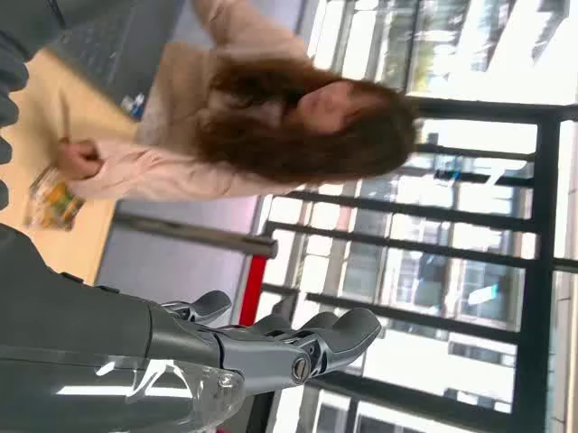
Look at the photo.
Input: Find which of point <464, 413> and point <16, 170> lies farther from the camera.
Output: Point <464, 413>.
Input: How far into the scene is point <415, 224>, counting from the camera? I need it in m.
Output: 3.14 metres.
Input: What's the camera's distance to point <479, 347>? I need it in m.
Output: 2.80 metres.
